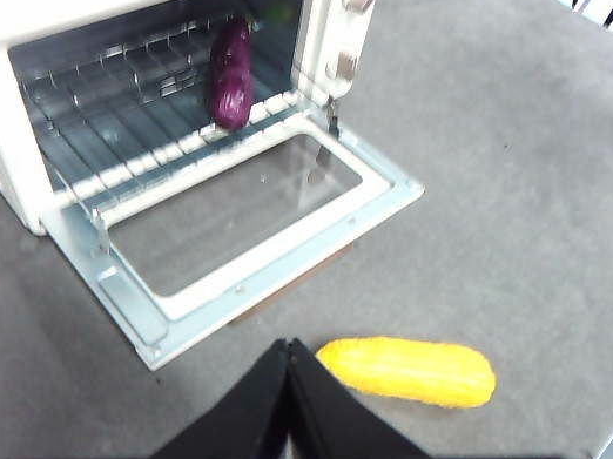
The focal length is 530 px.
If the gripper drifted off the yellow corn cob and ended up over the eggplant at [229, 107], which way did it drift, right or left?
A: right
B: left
B
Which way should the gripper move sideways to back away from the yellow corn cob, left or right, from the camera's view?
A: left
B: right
A
